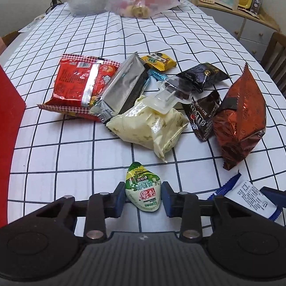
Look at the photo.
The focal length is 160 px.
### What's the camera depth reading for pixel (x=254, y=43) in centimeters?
65.7

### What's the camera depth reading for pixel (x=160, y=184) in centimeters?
14.8

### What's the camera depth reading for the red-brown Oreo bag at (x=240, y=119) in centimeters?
12.1

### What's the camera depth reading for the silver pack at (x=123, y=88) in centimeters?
19.3

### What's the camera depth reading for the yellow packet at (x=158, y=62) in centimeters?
24.0

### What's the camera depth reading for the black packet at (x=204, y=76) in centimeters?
21.7

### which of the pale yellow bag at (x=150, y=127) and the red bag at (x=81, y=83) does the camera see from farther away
red bag

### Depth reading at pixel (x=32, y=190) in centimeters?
16.4

